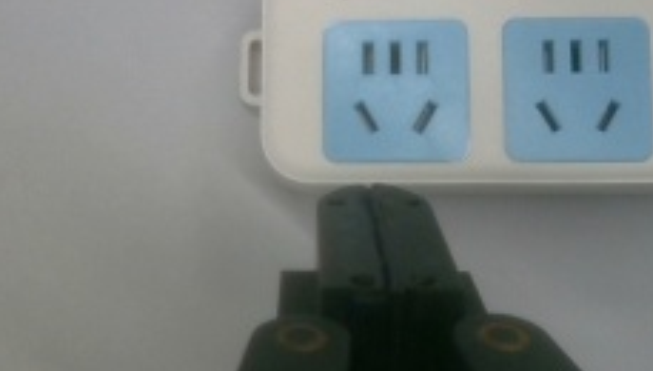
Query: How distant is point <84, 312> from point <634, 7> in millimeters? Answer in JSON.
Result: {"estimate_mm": 164}
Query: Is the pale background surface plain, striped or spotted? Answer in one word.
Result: Plain
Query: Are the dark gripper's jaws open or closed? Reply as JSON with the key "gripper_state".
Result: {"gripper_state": "closed"}
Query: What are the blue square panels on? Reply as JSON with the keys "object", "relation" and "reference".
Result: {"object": "blue square panels", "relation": "on", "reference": "white power strip"}
